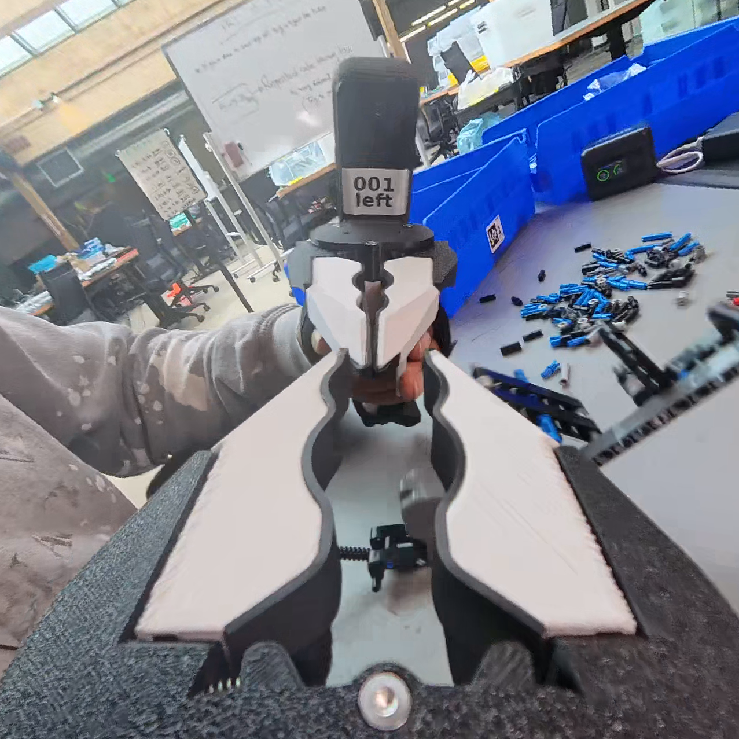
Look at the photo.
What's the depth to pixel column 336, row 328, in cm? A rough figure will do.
Maybe 19 centimeters.
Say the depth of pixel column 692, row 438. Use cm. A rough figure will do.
23 centimeters or so.
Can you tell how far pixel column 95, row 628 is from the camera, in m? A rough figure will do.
It's 0.06 meters away.
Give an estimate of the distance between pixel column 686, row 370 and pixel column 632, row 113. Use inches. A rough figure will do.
roughly 23 inches
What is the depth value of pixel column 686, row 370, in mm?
About 143 millimeters.
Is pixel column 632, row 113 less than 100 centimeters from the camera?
Yes.
